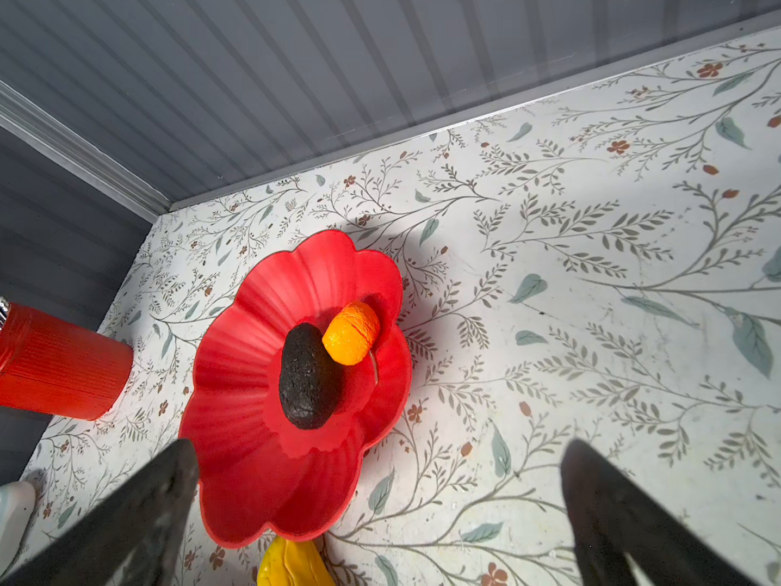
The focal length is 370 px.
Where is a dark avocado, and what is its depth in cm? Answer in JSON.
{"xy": [309, 378], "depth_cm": 30.3}
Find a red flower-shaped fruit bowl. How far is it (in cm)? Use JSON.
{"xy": [277, 473], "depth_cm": 31.8}
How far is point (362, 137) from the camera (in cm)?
54.4
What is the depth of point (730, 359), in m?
0.216
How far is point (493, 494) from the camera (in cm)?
24.3
